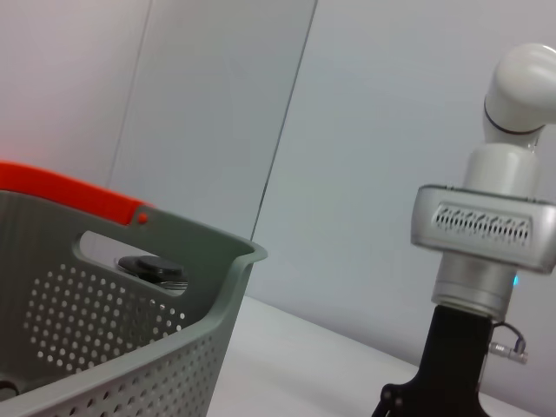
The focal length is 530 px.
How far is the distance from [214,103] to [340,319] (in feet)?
1.370

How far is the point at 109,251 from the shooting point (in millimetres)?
609

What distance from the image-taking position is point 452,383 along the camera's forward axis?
16.80 inches

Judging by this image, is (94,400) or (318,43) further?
(318,43)

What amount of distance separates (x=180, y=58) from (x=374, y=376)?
48.4 cm

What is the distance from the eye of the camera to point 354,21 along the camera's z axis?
848 mm

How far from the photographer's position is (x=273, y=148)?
0.903 meters

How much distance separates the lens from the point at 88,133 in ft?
1.714

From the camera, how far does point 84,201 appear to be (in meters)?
0.452

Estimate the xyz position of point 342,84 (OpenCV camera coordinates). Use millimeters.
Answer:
(114, -206, 860)

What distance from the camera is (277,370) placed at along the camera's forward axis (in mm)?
652

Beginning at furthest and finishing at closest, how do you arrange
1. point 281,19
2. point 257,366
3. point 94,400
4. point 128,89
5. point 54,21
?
point 281,19 → point 257,366 → point 128,89 → point 54,21 → point 94,400

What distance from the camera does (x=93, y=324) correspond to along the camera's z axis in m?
0.446

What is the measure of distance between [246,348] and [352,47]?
0.497 meters

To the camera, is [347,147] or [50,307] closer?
[50,307]

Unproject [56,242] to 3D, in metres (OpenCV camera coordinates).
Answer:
(-0.184, 0.027, 0.455)

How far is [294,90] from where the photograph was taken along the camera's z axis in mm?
884

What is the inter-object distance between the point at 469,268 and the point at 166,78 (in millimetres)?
384

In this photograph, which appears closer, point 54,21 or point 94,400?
point 94,400

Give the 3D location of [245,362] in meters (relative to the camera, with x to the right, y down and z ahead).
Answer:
(-0.033, 0.185, 0.650)

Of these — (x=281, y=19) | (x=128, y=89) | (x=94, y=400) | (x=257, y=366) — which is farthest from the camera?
(x=281, y=19)

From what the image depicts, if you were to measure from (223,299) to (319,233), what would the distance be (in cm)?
57.7

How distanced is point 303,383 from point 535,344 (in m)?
0.393
